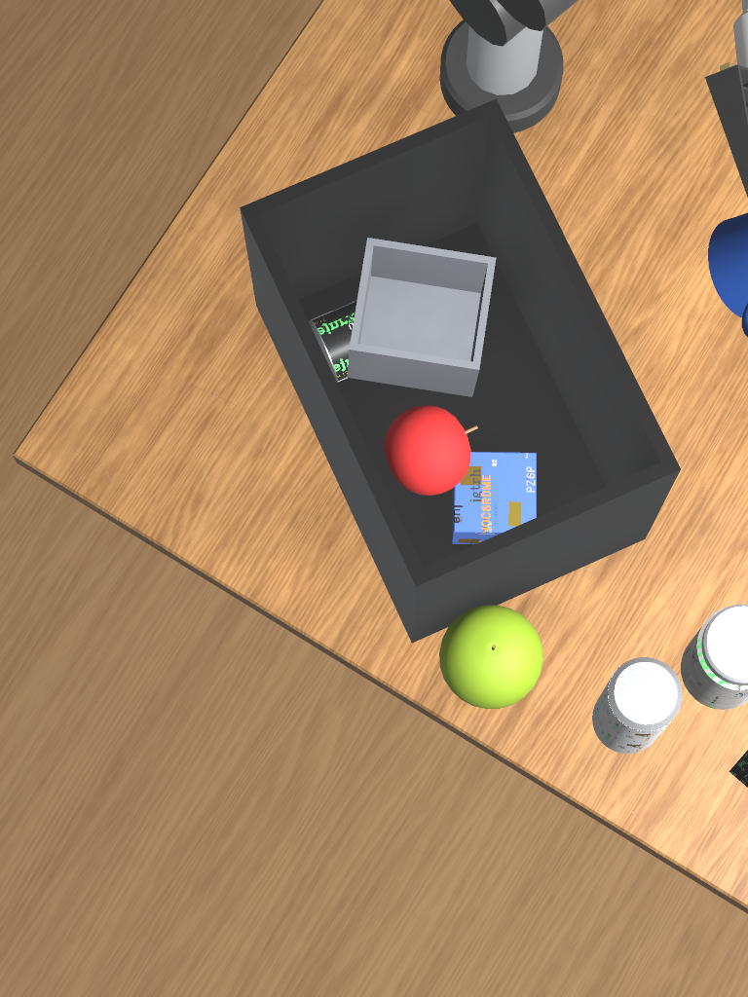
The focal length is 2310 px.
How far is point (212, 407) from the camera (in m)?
1.824
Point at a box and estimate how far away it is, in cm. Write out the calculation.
Location: (494, 496)
Edges: (453, 498), (535, 498)
Size in pixels = 535 - 453 = 82 px
Actual size ~ 6.2 cm
Depth = focal length * actual size / size in pixels = 2310 * 6.2 / 82 = 174.7 cm
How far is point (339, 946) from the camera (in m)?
2.610
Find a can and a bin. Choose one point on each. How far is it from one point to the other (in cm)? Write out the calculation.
Can: pixel (637, 705), depth ~ 163.2 cm
Bin: pixel (421, 317), depth ~ 177.9 cm
Difference across the image ~ 32.3 cm
Depth difference = 177.9 - 163.2 = 14.7 cm
Straight-line distance = sqrt(difference across the image**2 + depth difference**2) = sqrt(32.3**2 + 14.7**2) = 35.5 cm
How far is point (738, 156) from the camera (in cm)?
159.5
